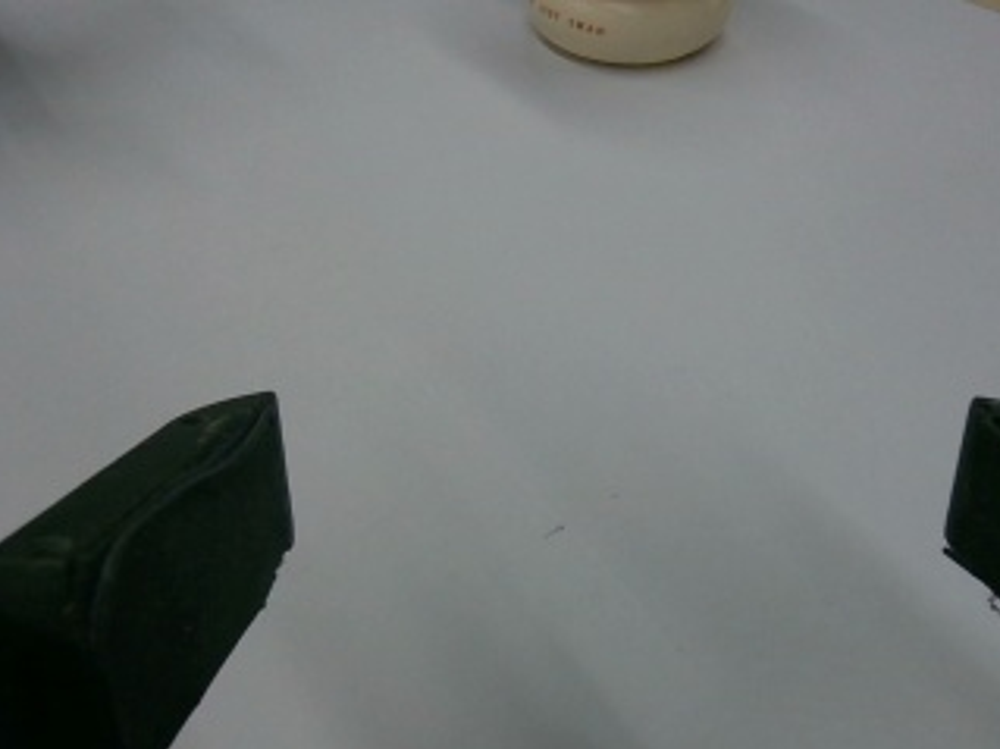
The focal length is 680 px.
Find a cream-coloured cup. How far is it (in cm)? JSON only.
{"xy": [622, 32], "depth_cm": 30.5}
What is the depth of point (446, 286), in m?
0.234
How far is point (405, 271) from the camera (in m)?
0.239
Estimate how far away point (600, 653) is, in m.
0.160
